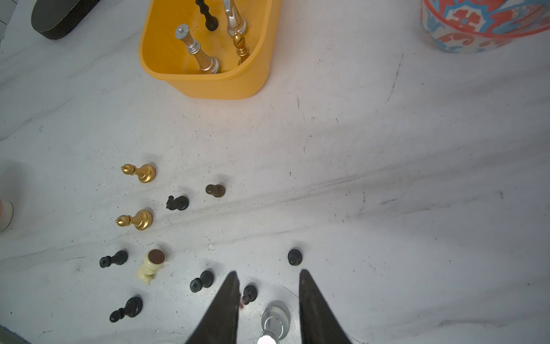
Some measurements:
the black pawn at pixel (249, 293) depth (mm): 209
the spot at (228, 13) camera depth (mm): 247
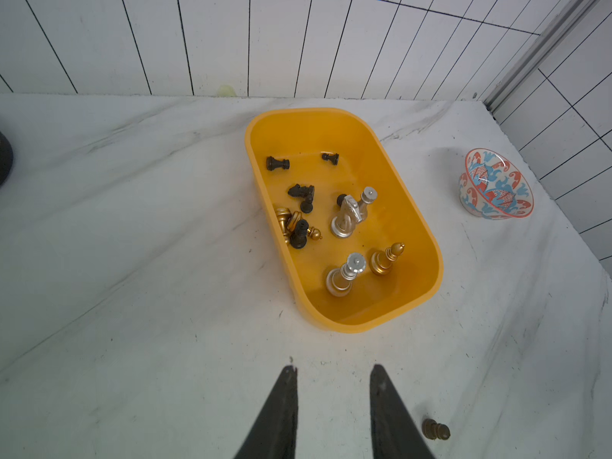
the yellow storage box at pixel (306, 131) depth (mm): 337
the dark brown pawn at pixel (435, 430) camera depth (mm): 229
